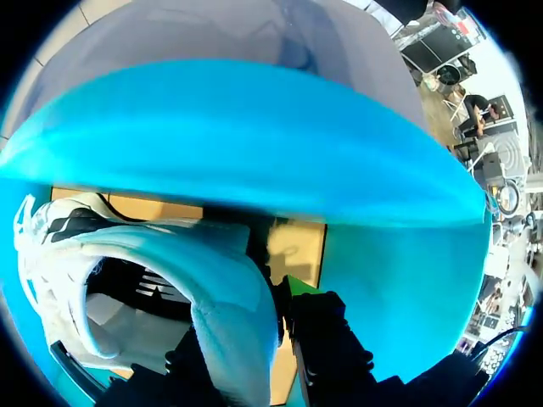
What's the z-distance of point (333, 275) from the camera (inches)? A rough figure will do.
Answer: 5 inches
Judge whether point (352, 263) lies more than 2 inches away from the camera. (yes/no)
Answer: yes
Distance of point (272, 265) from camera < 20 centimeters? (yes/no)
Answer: yes
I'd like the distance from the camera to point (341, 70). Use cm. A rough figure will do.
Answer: 18 centimeters
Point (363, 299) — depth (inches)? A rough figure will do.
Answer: 4 inches
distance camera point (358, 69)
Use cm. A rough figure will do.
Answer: 18 centimeters
